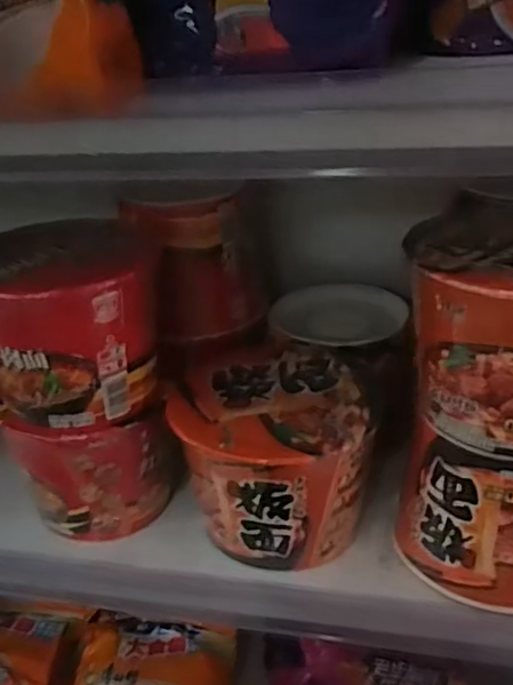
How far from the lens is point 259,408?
0.480m

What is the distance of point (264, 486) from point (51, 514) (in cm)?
17.5

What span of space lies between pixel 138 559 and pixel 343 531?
0.155 metres

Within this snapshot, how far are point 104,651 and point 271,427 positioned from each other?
368 mm

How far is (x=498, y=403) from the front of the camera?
39.3 cm

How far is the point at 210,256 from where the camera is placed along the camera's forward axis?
56.8cm

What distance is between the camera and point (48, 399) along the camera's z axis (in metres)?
0.447

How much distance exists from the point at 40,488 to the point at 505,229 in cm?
35.7

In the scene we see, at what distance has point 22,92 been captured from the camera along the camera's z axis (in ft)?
1.145

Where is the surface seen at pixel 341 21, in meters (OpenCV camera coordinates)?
(0.042, -0.159, 0.377)

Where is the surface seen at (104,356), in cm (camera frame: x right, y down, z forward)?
(-9.4, 1.0, 44.3)

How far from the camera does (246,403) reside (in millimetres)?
488

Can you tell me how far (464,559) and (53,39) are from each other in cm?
36.8

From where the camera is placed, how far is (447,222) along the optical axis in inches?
18.09

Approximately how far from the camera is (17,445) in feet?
1.586

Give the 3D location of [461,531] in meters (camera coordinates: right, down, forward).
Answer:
(0.126, 0.118, 0.440)

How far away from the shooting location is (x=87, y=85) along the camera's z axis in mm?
342

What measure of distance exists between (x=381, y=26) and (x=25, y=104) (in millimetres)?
185
